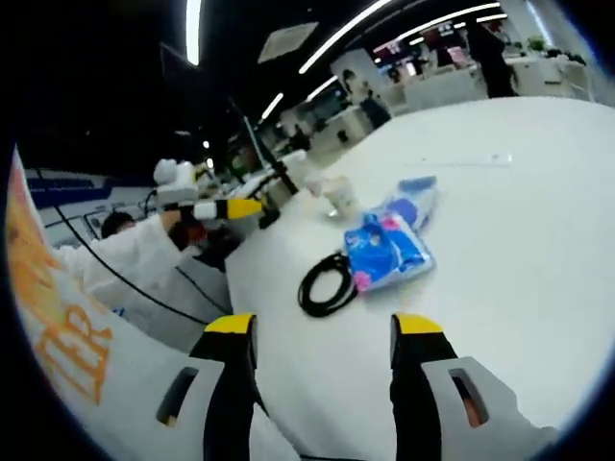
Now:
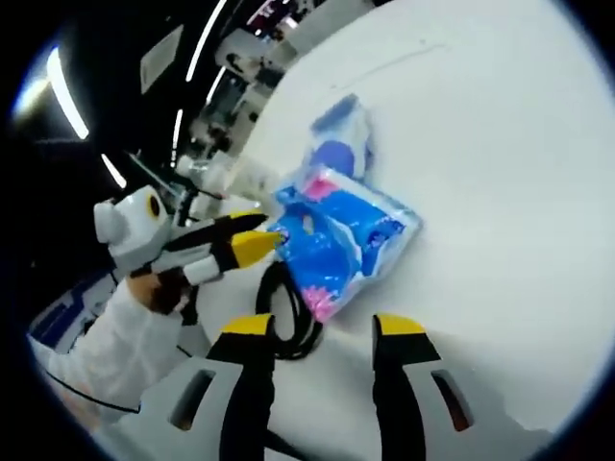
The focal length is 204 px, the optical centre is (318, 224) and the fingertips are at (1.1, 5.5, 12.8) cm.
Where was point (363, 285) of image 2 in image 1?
[393, 278]
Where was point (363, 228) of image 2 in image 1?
[406, 255]
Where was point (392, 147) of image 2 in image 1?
[441, 221]
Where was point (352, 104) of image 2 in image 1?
[430, 183]
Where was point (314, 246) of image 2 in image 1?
[373, 253]
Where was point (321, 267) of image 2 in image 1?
[371, 265]
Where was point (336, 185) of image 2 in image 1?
[400, 227]
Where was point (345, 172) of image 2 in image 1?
[408, 222]
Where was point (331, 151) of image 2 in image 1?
[404, 206]
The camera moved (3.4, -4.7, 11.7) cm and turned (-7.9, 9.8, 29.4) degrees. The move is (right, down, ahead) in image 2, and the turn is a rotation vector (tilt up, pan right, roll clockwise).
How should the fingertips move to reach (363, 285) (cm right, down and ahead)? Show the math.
Same point in image 1: (393, 278)
Lens distortion: small
With the camera's turn undone = (393, 278) rotated by (7.9, -9.8, -29.4) degrees = (365, 216)
Disparity in y = 216 − 285 = -69 px
Pixels from centre = 216 − 224 = -8 px
Depth = (focal length × move down − pixels from centre × move ahead) / disparity = (204 × (-4.7) − (-8) × 11.7) / (-69) = (-958.8 − (-93.6)) / (-69) = -865.2 / (-69) = 12.5 cm
Right of the camera ≈ 2.8 cm
Down from the camera ≈ 3.9 cm
Offset = (right, down, depth) − fingertips = (2.8, 3.9, 12.5) − (1.1, 5.5, 12.8) = (1.7, -1.6, -0.3) cm
Between the fingers? maybe
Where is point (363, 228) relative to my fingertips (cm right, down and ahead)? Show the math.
Same point in image 1: (406, 255)
Lens distortion: small
With the camera's turn undone = (406, 255) rotated by (7.9, -9.8, -29.4) degrees = (365, 191)
Disparity in y = 191 − 228 = -37 px
Pixels from centre = 191 − 224 = -33 px
Depth = (focal length × move down − pixels from centre × move ahead) / disparity = (204 × (-4.7) − (-33) × 11.7) / (-37) = (-958.8 − (-386.1)) / (-37) = -572.7 / (-37) = 15.5 cm
Right of the camera = (x − centre x) × depth / focal length = (363 − 318) × 15.5 / 204 = 3.4 cm
Down from the camera = (y − centre y) × depth / focal length = (228 − 224) × 15.5 / 204 = 0.3 cm
Offset = (right, down, depth) − fingertips = (3.4, 0.3, 15.5) − (1.1, 5.5, 12.8) = (2.3, -5.2, 2.7) cm
Between the fingers? no
